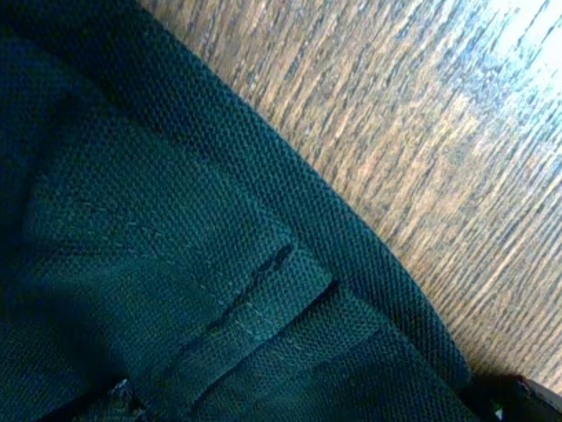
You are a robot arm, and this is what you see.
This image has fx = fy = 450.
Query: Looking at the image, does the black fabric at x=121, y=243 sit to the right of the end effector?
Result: No.
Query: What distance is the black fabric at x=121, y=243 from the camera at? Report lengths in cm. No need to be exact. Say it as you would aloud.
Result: Seven centimetres.
